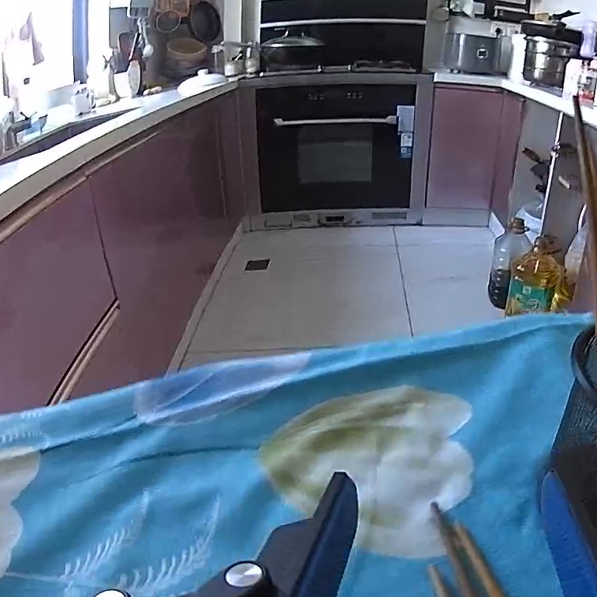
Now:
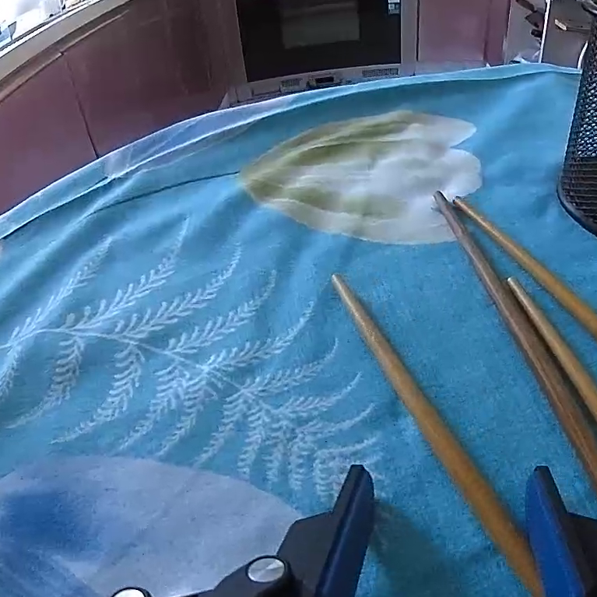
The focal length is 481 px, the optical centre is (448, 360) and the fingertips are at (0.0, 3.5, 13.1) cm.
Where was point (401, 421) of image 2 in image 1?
out of view
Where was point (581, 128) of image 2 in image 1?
[566, 429]
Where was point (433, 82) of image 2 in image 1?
[437, 350]
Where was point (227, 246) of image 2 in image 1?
[254, 540]
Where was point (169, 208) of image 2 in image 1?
[199, 478]
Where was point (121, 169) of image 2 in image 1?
[149, 410]
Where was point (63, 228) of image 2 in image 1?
[100, 463]
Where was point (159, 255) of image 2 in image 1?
[196, 532]
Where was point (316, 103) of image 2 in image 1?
[329, 373]
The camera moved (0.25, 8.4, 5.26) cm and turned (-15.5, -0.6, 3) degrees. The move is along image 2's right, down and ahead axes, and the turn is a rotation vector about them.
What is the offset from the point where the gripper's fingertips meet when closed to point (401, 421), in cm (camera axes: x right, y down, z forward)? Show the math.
Same point in image 1: out of view, so can't triangulate
Estimated depth ≈ 14.4 cm
Right of the camera = (x - centre x) × depth / focal length = (401 - 448) × 14.4 / 481 = -1.4 cm
Down from the camera = (y - centre y) × depth / focal length = (421 - 360) × 14.4 / 481 = 1.8 cm
Offset = (right, down, depth) - fingertips = (-1.4, 1.8, 14.4) - (0.0, 3.5, 13.1) = (-1.4, -1.7, 1.3) cm
Would the fingertips close on that exact spot? no
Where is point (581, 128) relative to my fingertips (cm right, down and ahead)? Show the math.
Same point in image 1: (566, 429)
Lens distortion: too large to triangulate
Estimated depth ≈ 18.9 cm
Right of the camera ≈ 5.9 cm
Down from the camera ≈ -10.2 cm
Offset = (right, down, depth) - fingertips = (5.9, -10.2, 18.9) - (0.0, 3.5, 13.1) = (5.9, -13.7, 5.8) cm
Would the fingertips close on that exact spot? no
